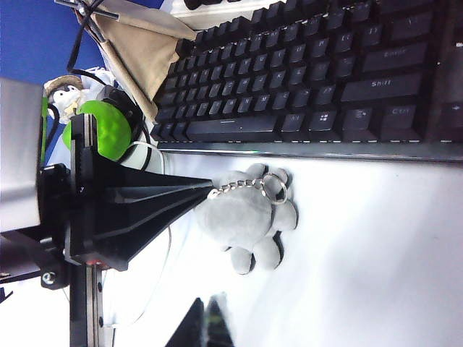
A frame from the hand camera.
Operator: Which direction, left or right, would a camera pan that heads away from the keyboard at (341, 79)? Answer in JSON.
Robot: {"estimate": "left"}
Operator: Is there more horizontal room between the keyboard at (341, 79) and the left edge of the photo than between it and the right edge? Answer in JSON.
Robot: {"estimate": "yes"}
